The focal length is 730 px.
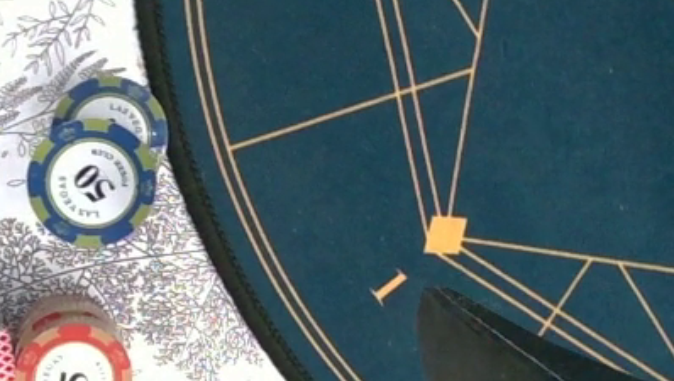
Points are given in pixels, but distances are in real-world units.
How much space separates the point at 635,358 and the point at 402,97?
0.536 ft

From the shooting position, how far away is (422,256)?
12.55 inches

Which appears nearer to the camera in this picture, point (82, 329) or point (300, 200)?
point (82, 329)

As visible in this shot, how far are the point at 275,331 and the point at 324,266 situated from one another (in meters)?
0.033

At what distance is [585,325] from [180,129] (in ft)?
0.658

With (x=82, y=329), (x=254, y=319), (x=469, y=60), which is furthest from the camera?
(x=469, y=60)

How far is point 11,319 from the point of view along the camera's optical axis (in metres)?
0.272

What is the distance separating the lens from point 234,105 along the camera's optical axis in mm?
291

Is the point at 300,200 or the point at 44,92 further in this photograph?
the point at 300,200

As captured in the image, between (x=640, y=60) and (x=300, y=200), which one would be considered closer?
(x=300, y=200)

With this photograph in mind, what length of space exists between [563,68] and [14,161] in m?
0.235

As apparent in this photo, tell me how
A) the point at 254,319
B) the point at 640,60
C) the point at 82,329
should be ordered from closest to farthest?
the point at 82,329, the point at 254,319, the point at 640,60

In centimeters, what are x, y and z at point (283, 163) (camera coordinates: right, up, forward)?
(-2.3, 1.1, 29.8)

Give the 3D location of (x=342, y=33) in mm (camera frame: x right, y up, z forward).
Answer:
(1, 64, 303)

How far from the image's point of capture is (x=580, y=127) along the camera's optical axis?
13.34 inches

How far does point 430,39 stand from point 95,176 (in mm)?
160

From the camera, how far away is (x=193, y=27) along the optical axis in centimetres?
28.4

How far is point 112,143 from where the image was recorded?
0.218 metres

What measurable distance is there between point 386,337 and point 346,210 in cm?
5.7

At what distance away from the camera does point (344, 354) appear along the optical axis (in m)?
0.309

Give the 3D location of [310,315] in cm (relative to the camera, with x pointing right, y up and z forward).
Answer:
(-1.2, -5.2, 30.4)

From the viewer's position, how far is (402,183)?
31.5 centimetres

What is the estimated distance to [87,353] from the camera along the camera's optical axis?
0.237m
